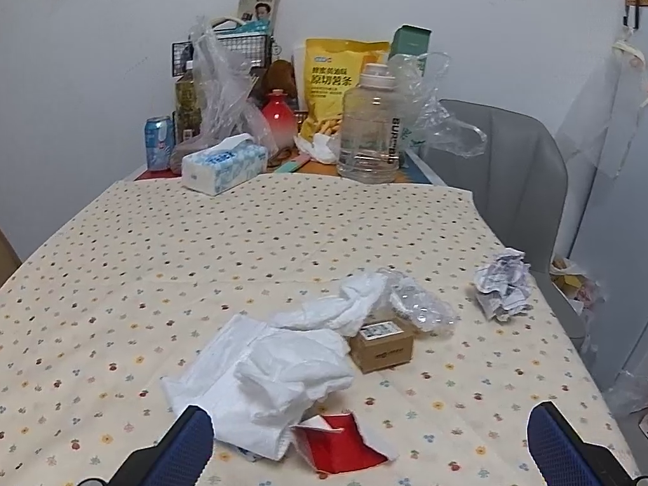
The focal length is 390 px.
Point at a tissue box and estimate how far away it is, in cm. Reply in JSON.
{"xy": [211, 173], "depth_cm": 57.4}
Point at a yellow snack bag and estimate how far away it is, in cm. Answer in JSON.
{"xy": [335, 64], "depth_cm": 79.6}
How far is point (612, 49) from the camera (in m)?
0.935
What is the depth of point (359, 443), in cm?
24.8
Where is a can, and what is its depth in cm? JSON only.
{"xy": [158, 133], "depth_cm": 65.5}
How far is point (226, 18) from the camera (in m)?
0.802
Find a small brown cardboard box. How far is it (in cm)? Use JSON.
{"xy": [384, 345], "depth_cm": 30.6}
